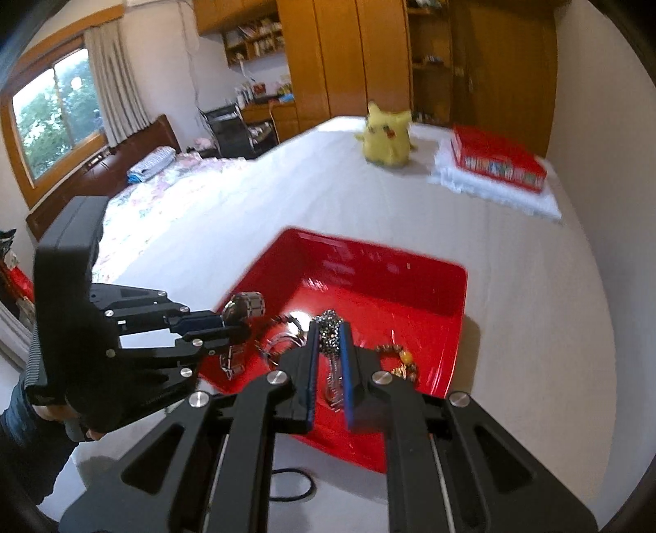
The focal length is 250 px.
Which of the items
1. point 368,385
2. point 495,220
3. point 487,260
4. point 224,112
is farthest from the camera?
point 224,112

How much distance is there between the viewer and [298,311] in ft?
1.08

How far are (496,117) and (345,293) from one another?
8.306 feet

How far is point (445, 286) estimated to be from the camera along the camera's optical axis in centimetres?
28.4

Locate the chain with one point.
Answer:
(330, 334)

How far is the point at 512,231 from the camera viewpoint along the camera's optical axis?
0.39 meters

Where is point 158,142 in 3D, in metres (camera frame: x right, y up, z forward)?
(-1.751, 1.298, 1.901)

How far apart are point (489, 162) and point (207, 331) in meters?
0.63

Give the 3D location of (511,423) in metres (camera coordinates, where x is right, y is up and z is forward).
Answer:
(0.202, -0.171, 0.182)

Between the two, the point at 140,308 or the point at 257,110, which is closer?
the point at 140,308

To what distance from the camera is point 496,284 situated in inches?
12.37

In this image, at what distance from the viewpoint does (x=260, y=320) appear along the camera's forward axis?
0.32 metres

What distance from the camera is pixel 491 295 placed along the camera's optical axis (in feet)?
0.99

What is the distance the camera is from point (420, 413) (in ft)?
0.19

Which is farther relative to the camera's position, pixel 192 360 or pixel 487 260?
pixel 487 260

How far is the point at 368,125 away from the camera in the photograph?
20.84 inches

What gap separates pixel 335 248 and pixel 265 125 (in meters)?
2.47

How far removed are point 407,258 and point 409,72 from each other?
6.243 feet
